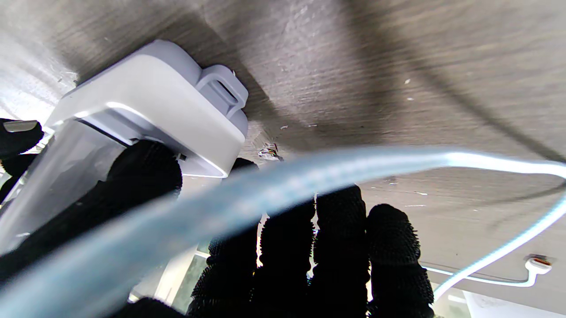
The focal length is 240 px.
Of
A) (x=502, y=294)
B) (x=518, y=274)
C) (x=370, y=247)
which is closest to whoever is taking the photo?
(x=370, y=247)

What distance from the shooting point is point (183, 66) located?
0.077 metres

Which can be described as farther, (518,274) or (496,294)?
(496,294)

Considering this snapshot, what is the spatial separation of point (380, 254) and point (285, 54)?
0.275 feet

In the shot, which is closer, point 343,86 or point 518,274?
point 343,86

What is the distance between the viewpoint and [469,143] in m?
0.075

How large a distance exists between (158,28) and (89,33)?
3.3 centimetres

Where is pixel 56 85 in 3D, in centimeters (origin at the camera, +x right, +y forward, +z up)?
(-12.9, 13.9, 4.9)

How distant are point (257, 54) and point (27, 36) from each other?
105mm

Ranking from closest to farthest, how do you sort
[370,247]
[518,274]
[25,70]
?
1. [370,247]
2. [25,70]
3. [518,274]

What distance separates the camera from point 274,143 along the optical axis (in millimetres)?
118

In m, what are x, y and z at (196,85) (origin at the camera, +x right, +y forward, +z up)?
(-0.027, 0.080, 0.028)

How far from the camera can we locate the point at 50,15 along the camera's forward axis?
8.2 centimetres

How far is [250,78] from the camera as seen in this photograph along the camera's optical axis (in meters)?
0.080

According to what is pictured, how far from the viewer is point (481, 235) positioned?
14.2 centimetres

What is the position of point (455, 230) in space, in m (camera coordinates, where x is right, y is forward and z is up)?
(0.111, 0.150, -0.038)

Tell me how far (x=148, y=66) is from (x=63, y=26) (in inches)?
1.79

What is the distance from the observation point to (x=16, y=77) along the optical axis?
14.7 centimetres

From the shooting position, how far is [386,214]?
10.7 cm

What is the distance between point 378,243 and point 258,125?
0.072m

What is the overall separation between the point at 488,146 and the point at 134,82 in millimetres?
108

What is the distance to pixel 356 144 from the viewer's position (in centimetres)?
9.7
